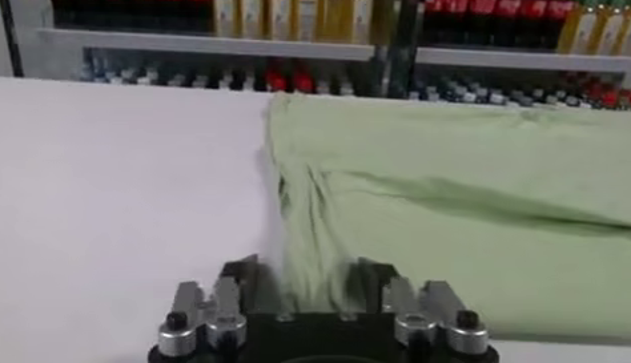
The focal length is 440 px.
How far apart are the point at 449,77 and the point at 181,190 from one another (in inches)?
51.23

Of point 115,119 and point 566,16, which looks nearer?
point 115,119

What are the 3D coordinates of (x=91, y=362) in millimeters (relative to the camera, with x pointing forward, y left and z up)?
(197, 104, -84)

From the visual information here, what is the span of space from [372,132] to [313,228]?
0.159m

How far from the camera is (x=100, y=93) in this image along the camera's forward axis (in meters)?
0.458

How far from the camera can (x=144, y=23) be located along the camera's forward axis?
1124mm

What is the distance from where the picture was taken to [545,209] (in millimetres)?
334

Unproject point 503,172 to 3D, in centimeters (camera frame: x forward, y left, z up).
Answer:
(37.6, -15.7, 0.8)

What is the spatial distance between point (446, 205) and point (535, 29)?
1.135 meters

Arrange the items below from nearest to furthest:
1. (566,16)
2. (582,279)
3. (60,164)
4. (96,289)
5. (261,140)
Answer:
(96,289) < (582,279) < (60,164) < (261,140) < (566,16)

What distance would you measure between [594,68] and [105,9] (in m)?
1.355

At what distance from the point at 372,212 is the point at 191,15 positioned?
101.6 cm

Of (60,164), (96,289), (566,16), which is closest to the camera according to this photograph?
(96,289)

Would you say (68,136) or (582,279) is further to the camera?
(68,136)

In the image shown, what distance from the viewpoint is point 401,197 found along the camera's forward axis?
13.24 inches

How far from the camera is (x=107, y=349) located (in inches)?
8.03

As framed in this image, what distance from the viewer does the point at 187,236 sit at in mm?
276

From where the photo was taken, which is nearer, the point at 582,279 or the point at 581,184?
the point at 582,279

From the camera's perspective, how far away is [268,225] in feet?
0.961

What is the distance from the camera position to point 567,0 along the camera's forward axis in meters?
1.206

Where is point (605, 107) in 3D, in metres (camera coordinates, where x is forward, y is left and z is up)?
(1.341, -0.857, 0.223)

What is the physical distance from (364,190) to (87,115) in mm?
279

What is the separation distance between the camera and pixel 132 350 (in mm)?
205
